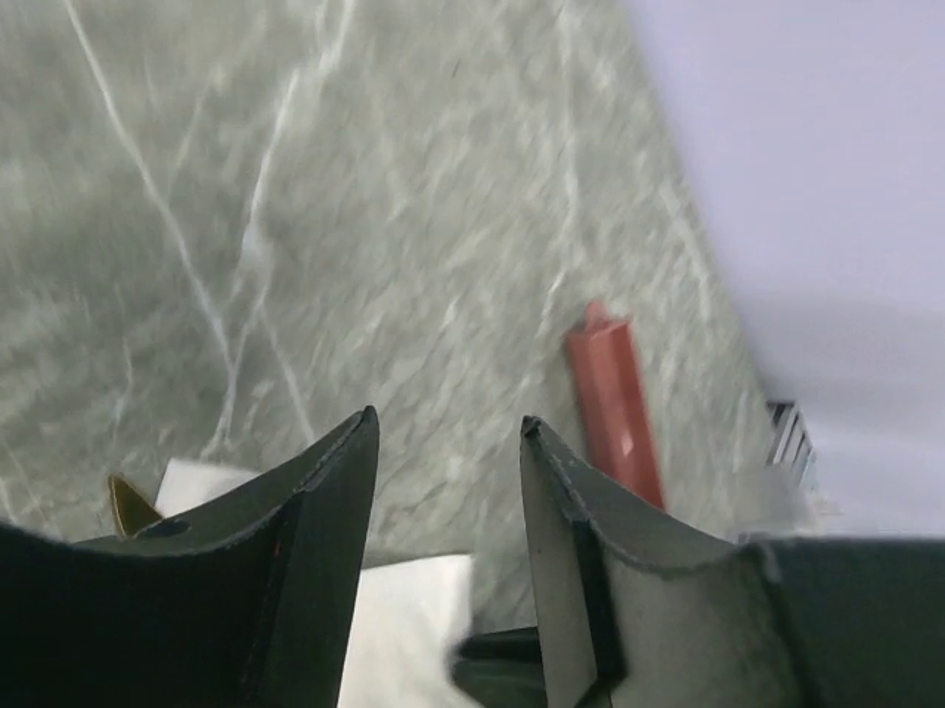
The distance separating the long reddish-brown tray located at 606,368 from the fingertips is 0.230m.
